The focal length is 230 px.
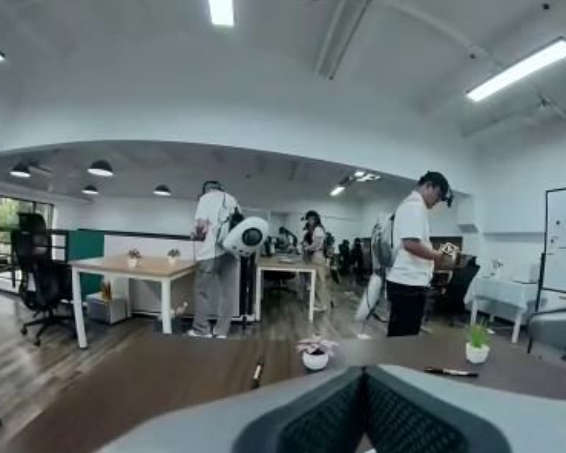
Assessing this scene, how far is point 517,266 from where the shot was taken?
186.9 cm

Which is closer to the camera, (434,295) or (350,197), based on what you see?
(434,295)

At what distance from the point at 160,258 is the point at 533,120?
4.63m

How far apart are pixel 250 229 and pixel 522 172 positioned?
11.185 ft

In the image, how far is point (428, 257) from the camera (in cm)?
118.0

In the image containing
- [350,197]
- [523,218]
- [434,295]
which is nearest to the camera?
[523,218]

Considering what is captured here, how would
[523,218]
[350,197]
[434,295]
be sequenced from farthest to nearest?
[350,197], [434,295], [523,218]

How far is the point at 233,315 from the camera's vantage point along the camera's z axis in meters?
2.66

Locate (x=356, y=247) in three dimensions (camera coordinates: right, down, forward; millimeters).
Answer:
(1644, 481, 5039)

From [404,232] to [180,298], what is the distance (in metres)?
2.06

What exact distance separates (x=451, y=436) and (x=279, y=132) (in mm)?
3005

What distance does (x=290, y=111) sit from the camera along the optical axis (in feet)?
9.23

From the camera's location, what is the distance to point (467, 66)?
6.145 feet

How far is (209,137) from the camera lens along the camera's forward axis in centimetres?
277.3

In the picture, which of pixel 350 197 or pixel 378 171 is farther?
pixel 350 197

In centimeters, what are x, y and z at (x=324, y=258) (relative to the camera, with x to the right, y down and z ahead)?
(56.0, 44.7, 316.2)

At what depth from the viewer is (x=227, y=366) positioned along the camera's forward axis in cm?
52.1

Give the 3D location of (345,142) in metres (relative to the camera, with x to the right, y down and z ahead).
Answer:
(0.752, -1.092, 2.814)

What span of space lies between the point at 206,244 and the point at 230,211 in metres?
0.39

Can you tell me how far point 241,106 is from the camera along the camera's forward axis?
2.79m

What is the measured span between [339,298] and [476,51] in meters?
3.99

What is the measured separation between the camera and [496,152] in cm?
243.8
